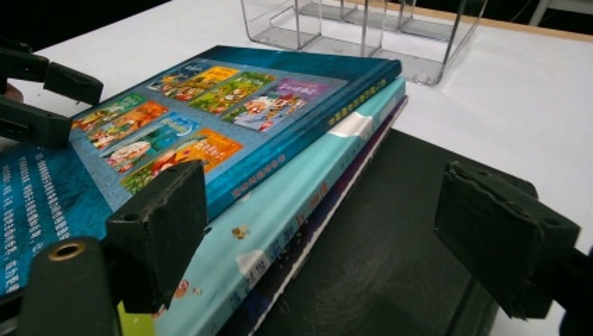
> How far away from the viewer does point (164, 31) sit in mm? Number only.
426
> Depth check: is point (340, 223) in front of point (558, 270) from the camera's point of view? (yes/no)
No
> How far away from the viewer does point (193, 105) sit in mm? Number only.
205
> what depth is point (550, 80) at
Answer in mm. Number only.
281
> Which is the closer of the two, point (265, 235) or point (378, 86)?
point (265, 235)
